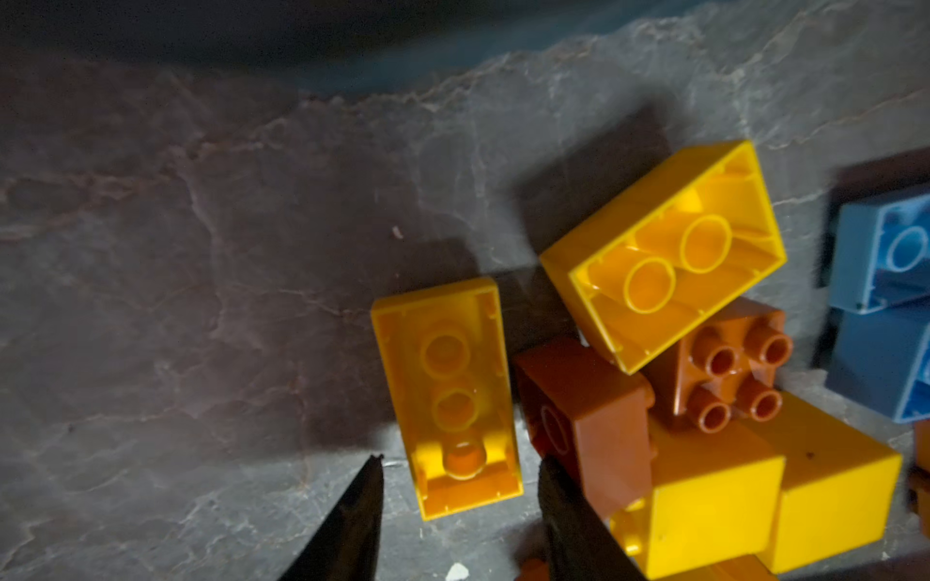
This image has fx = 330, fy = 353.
On which side of the brown brick seen at (x=589, y=402) do the gripper's jaws appear in the photo, left or right?
A. right B. left
B
Is the upturned yellow plastic lego brick seen at (x=448, y=392) past the 6.6 cm mark from the gripper's fingertips when measured in a straight line?
A. No B. Yes
A
